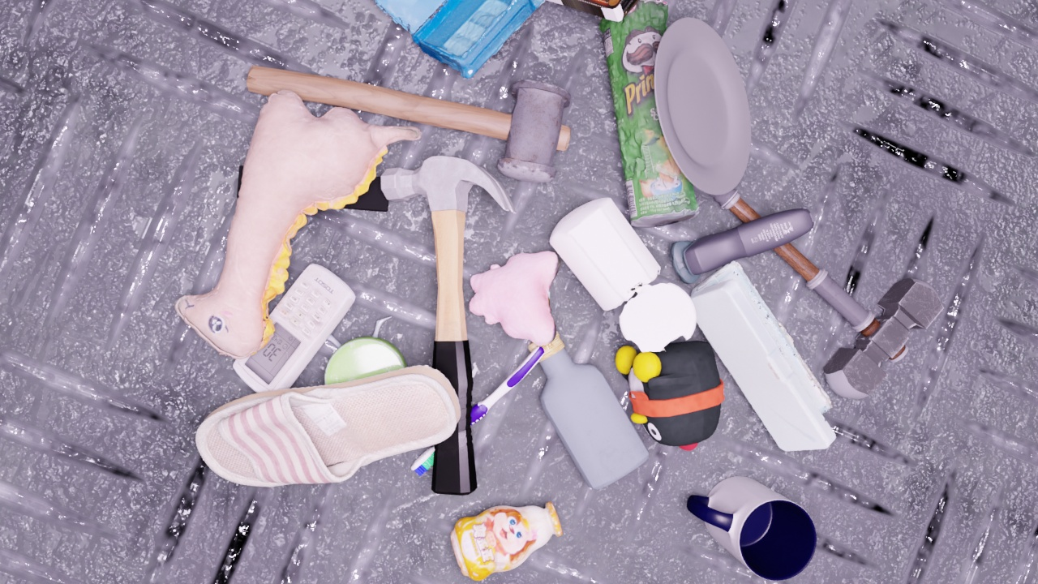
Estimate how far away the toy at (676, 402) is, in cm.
75.5
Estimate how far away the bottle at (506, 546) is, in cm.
75.1
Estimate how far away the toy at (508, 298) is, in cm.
75.7
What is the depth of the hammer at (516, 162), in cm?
75.6
